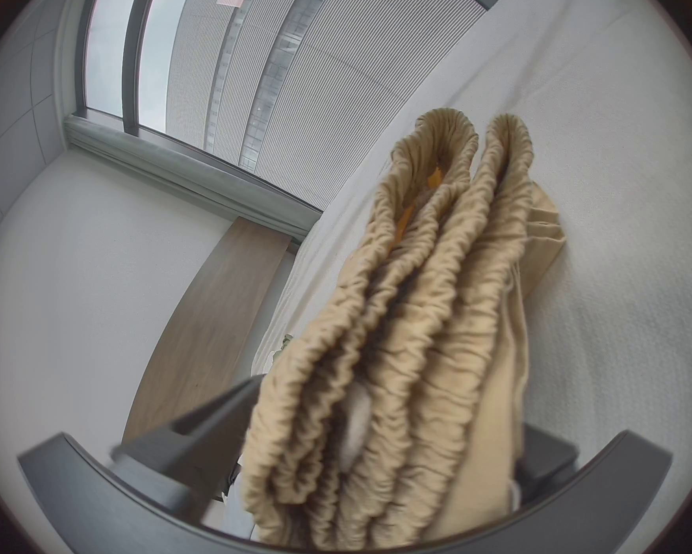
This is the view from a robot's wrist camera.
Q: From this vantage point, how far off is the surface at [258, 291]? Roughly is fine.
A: 41 inches
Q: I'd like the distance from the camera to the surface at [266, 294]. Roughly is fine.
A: 42 inches
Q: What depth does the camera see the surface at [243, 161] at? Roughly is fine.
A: 41 inches
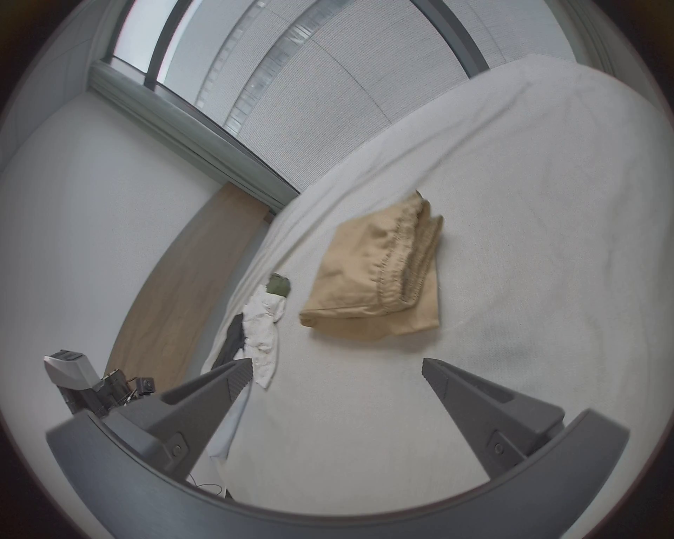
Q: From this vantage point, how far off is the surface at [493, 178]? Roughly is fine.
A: 8 inches
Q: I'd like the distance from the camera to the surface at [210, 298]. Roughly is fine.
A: 35 inches
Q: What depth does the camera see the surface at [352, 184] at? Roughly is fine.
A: 23 inches
